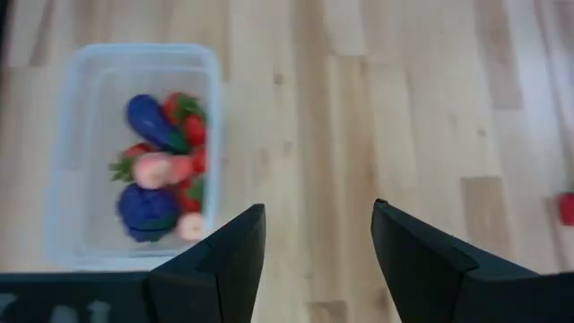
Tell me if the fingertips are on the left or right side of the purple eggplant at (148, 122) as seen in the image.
Right.

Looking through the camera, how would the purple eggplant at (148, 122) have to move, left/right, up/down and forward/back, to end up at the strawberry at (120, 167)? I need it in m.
0.024 metres left / 0.042 metres down / 0.004 metres back.

